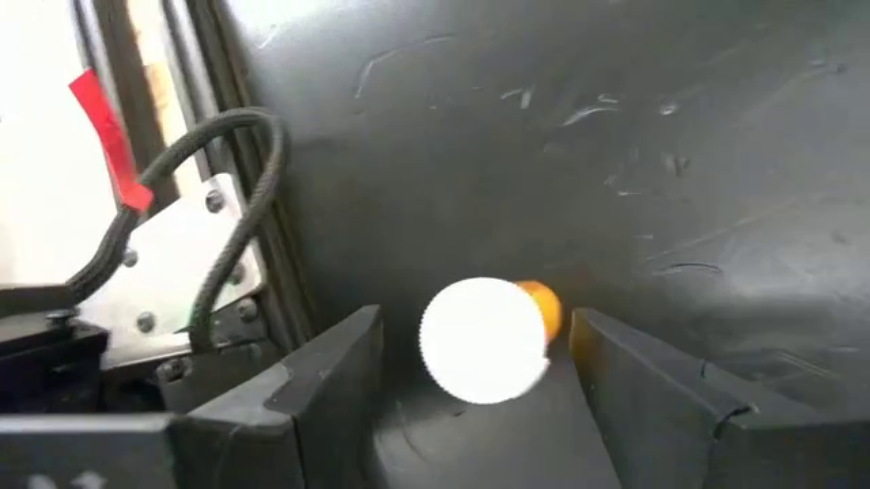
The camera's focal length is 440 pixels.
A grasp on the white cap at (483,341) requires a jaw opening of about 3.0 cm.
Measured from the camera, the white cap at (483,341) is 10.4 cm away.
